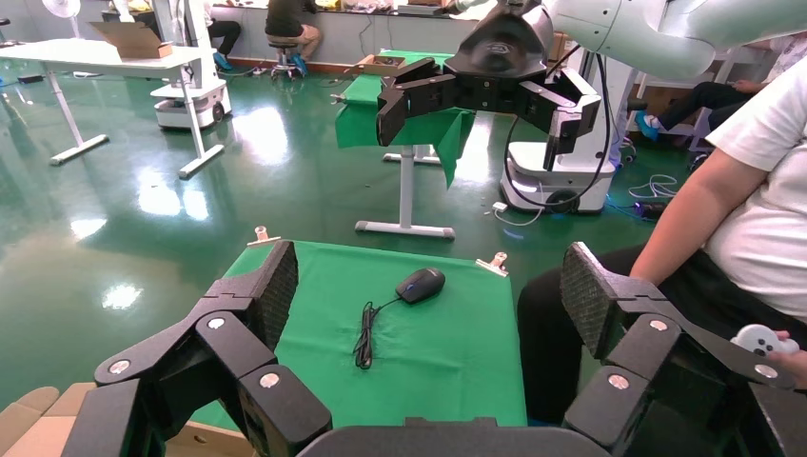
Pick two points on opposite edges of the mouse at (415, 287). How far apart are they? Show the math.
True size: about 10.3 cm
Endpoints: (400, 295), (443, 274)
Size in pixels = sqrt((443 - 400)^2 + (295 - 274)^2) = 48 px
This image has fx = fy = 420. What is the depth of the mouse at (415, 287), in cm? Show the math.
Distance = focal length * true size / size in pixels = 420 * 10.3 / 48 = 90.1 cm
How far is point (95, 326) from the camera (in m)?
1.751
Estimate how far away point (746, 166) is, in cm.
64.8
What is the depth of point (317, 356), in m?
0.720
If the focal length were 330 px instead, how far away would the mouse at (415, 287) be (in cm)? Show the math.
Distance = focal length * true size / size in pixels = 330 * 10.3 / 48 = 70.8 cm
